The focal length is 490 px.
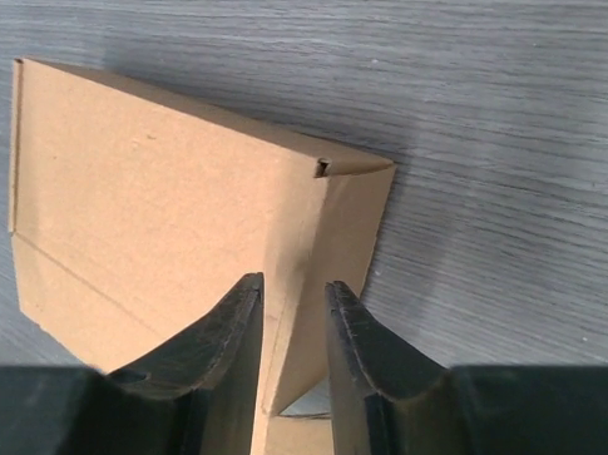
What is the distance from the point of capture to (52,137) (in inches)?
8.75

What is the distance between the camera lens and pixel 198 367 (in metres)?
0.08

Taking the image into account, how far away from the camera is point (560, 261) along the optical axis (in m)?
0.16

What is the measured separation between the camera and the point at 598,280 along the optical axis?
0.15 m

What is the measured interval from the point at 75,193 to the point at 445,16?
0.17 m

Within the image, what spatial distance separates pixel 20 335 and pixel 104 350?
8.10 inches

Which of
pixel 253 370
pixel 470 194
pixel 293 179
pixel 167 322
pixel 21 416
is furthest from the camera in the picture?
pixel 167 322

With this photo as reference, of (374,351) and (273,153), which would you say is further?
(273,153)

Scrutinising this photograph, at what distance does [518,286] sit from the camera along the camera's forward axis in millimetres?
169

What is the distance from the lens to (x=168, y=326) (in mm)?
196

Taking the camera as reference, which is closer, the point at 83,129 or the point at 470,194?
the point at 470,194

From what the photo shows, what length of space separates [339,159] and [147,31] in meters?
0.15

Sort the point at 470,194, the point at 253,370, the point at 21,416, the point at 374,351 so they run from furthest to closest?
the point at 470,194 > the point at 253,370 > the point at 374,351 > the point at 21,416

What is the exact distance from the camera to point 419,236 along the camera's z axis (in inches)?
7.34

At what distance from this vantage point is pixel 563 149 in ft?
0.51

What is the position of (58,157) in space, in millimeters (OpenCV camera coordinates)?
(-112, -32, 222)

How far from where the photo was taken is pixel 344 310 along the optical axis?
0.368ft

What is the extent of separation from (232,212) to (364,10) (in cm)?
9.1

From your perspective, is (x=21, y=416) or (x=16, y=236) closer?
(x=21, y=416)

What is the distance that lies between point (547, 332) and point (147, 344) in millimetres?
154

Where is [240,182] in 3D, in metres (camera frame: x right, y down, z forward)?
(-0.021, -0.015, 0.164)

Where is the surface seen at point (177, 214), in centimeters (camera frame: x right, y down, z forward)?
(-4.7, -0.5, 18.4)

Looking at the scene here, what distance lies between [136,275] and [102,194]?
0.04 metres
